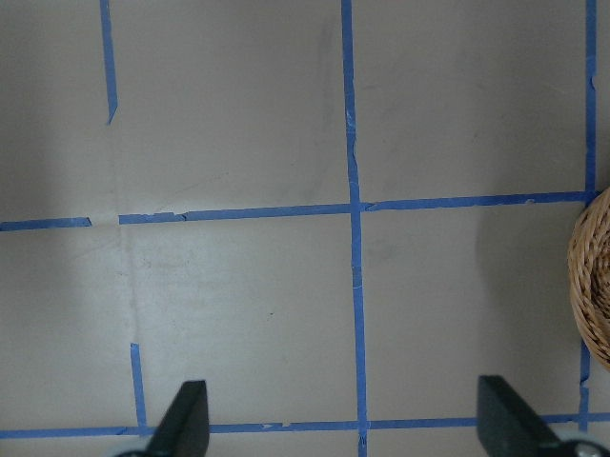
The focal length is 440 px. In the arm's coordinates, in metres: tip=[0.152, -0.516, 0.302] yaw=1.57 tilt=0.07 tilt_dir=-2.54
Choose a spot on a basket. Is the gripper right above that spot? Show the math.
Basket: pixel (589, 243)
Where the gripper would land: (331, 269)
Error right in the picture ≈ 0.219 m
Error up in the picture ≈ 0.030 m
Picture right, in the arm's axes = (cos(yaw), sin(yaw)) = (cos(1.57), sin(1.57)) = (0.001, 1.000)
Picture up, in the arm's axes = (-sin(yaw), cos(yaw)) = (-1.000, 0.001)
Move = error right × picture right + error up × picture up = 0.219 × (0.001, 1.000) + 0.030 × (-1.000, 0.001) = (-0.030, 0.219) m
New position = tip + move = (0.152, -0.516) + (-0.030, 0.219) = (0.122, -0.297) m
Distance to move = √((-0.030)² + 0.219²) = 0.221 m
Lined up (within 0.02 m)? 0.221 ≥ 0.02, so no
